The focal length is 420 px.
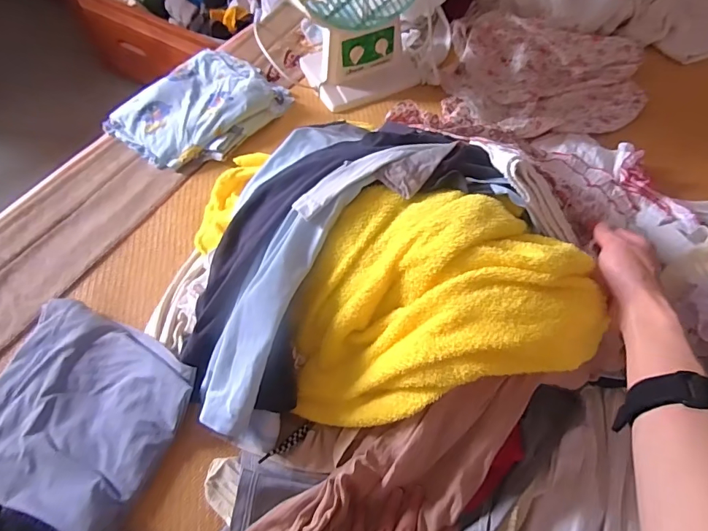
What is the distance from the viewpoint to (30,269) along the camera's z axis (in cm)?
59.6

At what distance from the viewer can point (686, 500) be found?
0.219 metres

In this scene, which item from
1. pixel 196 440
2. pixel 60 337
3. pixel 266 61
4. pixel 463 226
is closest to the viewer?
pixel 463 226

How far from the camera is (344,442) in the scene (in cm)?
44.9

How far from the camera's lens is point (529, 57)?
0.795 m

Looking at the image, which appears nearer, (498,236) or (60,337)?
(498,236)

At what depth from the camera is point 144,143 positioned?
27.62 inches

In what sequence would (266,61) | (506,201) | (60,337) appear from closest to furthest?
(506,201)
(60,337)
(266,61)

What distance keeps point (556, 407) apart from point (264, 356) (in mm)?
320

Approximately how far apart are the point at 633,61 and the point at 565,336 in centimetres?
68.1

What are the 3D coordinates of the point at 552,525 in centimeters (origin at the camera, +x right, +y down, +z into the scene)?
(20.5, 26.7, 41.8)

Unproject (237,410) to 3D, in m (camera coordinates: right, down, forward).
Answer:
(-0.117, 0.147, 0.427)

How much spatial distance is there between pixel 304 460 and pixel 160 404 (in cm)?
17.9

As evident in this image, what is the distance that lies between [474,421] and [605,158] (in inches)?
19.99

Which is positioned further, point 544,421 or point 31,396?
point 31,396

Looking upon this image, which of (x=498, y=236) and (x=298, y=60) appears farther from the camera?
(x=298, y=60)

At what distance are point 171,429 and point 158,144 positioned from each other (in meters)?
0.449

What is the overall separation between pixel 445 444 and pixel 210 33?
3.983ft

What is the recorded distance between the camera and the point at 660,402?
273mm

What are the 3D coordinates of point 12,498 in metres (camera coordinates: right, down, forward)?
(-0.346, 0.237, 0.431)

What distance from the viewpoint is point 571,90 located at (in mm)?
785

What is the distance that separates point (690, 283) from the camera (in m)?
0.496

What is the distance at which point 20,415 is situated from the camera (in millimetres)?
484
